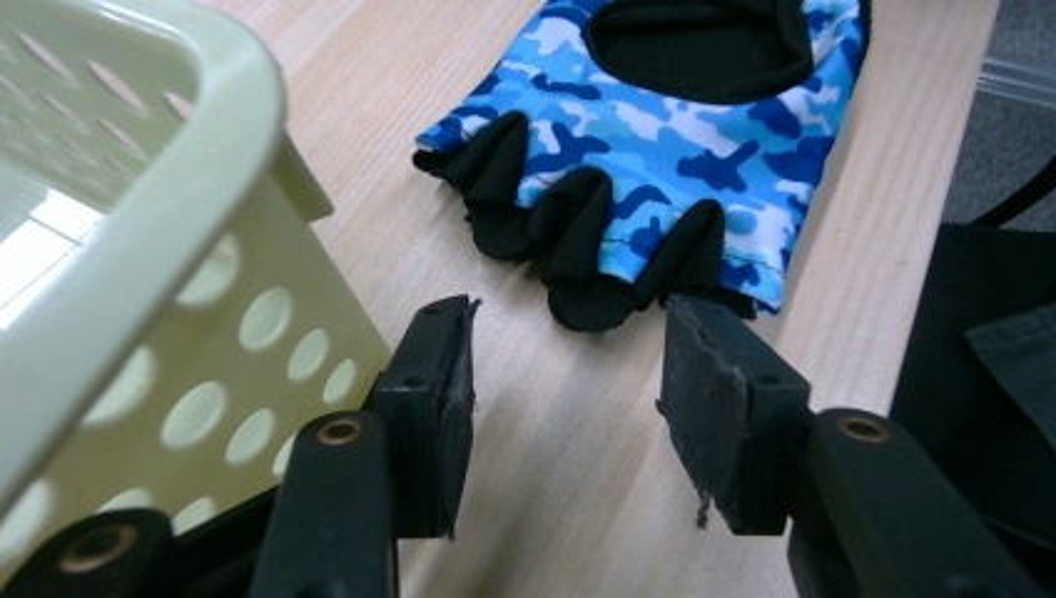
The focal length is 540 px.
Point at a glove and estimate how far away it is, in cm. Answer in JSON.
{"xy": [631, 148], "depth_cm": 12.1}
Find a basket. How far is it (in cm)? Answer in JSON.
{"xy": [193, 337], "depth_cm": 6.3}
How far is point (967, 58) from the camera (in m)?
0.161
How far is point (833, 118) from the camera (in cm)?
12.2
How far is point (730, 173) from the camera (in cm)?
11.8
